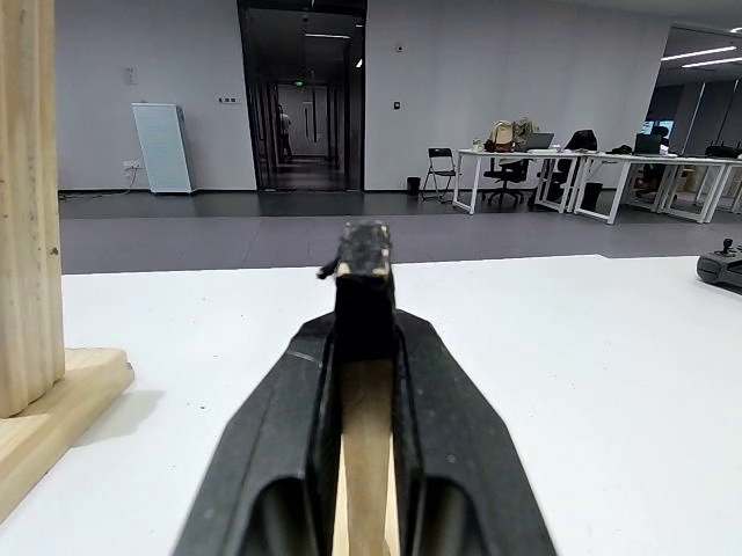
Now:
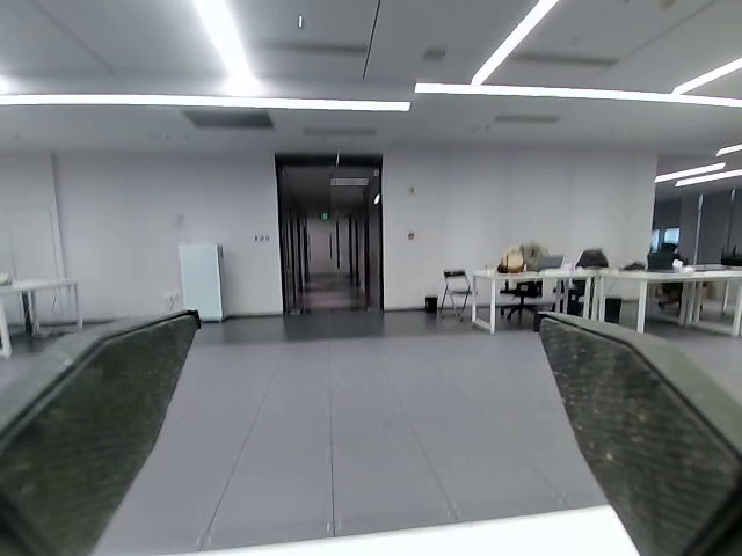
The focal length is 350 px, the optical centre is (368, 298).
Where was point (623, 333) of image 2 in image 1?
on the gripper
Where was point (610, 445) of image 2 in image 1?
on the gripper
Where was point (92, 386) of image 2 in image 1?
on the gripper
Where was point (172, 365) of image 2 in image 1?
on the gripper
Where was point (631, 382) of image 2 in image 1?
on the gripper
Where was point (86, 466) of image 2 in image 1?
on the gripper
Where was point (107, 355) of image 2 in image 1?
on the gripper
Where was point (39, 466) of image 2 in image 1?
on the gripper
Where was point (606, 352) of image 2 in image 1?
on the gripper
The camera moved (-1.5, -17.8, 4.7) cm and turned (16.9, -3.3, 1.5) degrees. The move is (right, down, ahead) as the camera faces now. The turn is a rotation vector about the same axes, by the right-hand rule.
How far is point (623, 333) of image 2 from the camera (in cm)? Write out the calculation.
Same point in image 1: it moves with the camera, so can't triangulate
Estimated depth ≈ 7.5 cm
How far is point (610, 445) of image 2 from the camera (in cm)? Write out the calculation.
Same point in image 1: it moves with the camera, so can't triangulate
Estimated depth ≈ 7.5 cm
